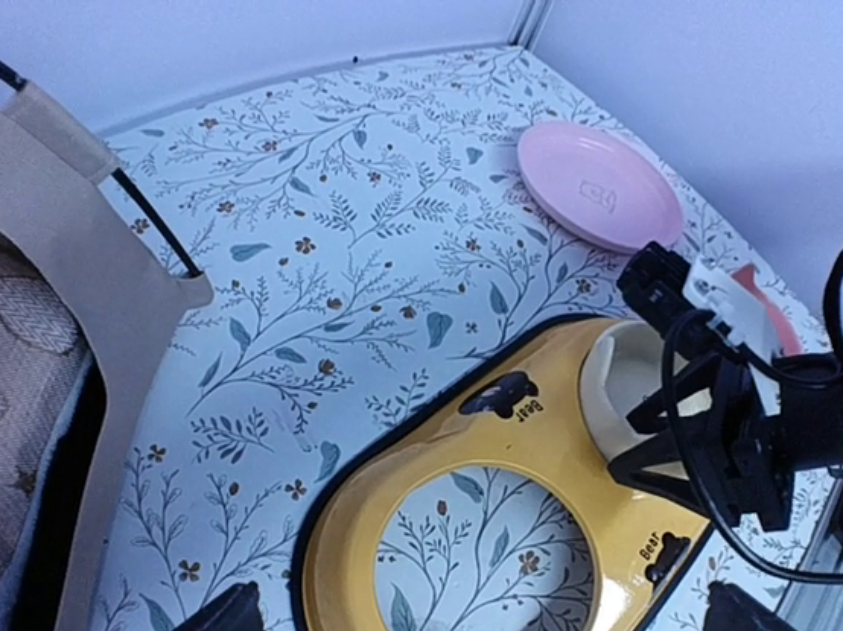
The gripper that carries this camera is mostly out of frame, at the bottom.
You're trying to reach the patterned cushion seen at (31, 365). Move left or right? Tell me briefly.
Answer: The patterned cushion seen at (31, 365)? left.
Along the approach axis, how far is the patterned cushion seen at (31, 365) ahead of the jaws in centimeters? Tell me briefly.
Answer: Roughly 11.4 centimeters.
